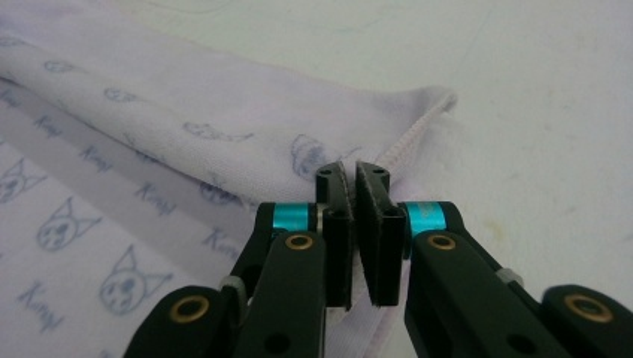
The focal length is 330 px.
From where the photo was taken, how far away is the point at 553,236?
0.138 meters

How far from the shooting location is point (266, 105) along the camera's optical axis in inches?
7.41

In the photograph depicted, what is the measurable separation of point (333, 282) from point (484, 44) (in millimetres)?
216

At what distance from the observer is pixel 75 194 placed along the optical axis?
0.168 meters

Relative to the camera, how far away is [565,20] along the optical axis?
23.3 cm

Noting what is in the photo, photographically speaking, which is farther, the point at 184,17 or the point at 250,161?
the point at 184,17

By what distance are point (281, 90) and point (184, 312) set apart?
160mm

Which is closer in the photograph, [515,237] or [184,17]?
[515,237]

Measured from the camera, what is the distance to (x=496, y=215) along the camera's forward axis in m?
0.146

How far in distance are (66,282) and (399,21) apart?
26.0 centimetres

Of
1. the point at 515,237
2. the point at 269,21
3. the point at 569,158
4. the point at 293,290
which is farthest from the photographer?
the point at 269,21

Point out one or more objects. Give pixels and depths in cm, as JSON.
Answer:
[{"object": "towel", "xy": [187, 96], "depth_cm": 19.8}]

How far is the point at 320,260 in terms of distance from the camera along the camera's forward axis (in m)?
0.065

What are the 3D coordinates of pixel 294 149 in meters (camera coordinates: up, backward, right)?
(0.015, -0.161, -0.010)

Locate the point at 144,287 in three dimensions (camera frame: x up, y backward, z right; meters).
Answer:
(-0.045, -0.135, -0.072)

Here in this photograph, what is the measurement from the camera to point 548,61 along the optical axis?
20.7cm

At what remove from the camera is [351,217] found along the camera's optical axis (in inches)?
3.28

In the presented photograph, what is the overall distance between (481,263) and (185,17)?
30.1cm
